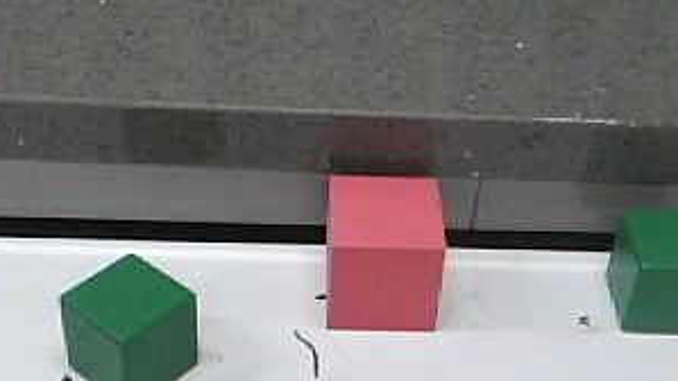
Suppose a detector swapped the horizontal pixel positions of the green cube at (130,323) and the pink cube at (386,221), with x growing rightward. Would the x-value it gives the pink cube at (386,221) be too small or too large?
[A] too large
[B] too small
-> [B]
If the arm on the image's right takes whichever of the two is further right, which does it take, the pink cube at (386,221) or the green cube at (130,323)?
[A] the pink cube
[B] the green cube
-> [A]
